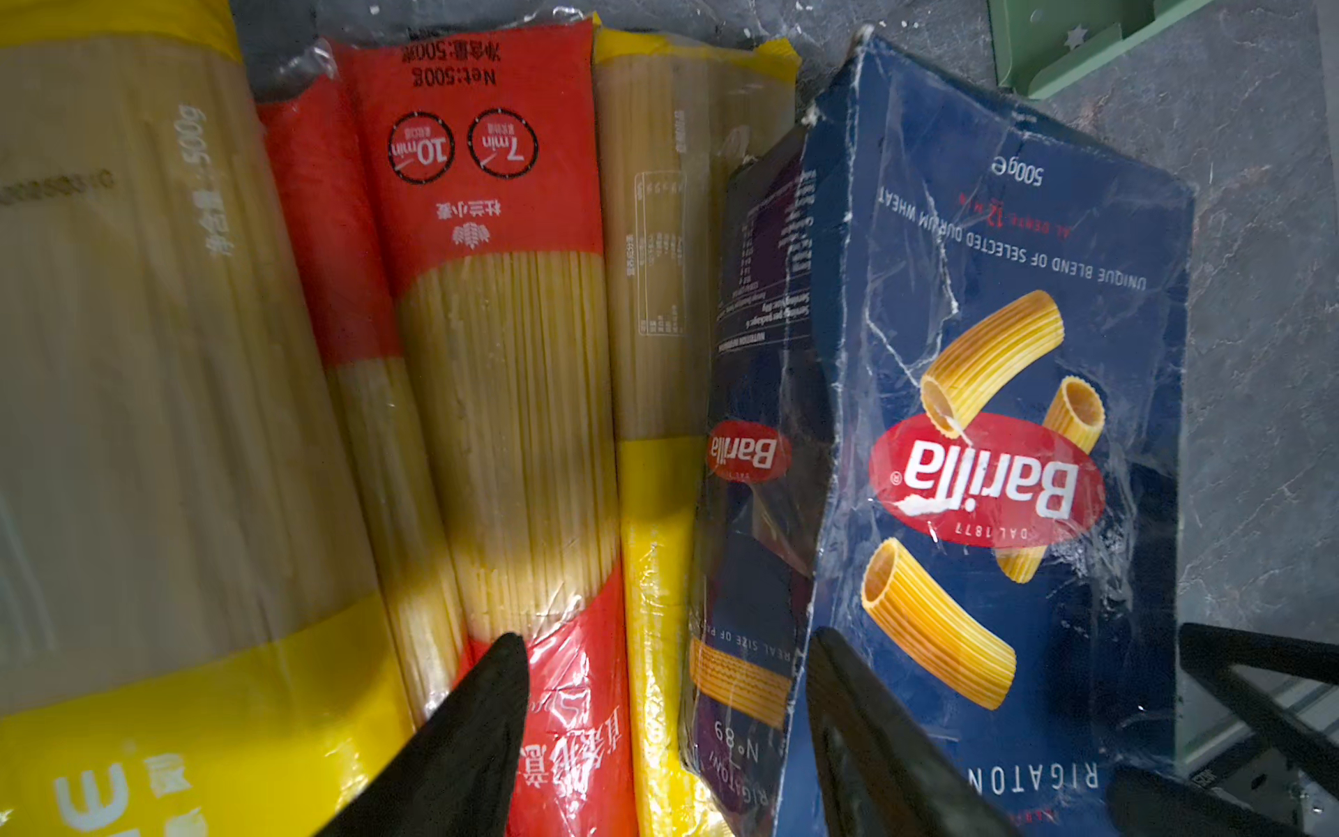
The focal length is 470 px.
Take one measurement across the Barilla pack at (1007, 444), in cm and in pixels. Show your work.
Real size ~ 14.7 cm
Opposite edges: (712, 434), (1177, 451)
Apparent size = sqrt((1177 - 712)**2 + (451 - 434)**2) = 465 px
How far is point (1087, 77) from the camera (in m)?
0.274
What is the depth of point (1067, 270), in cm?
14.0
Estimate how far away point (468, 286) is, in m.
0.144
